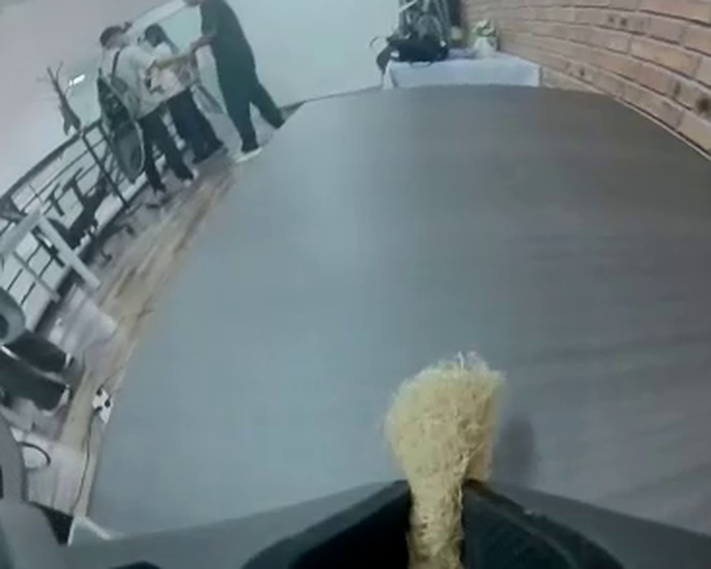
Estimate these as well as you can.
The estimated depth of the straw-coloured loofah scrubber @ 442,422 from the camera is 0.09 meters.
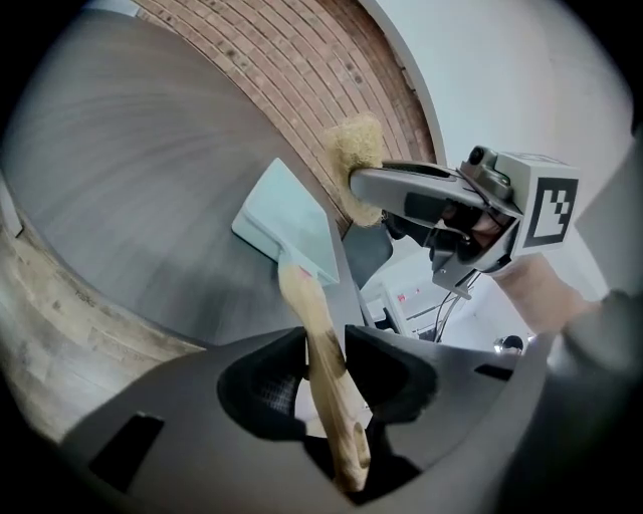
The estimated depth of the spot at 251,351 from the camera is 0.05 meters.
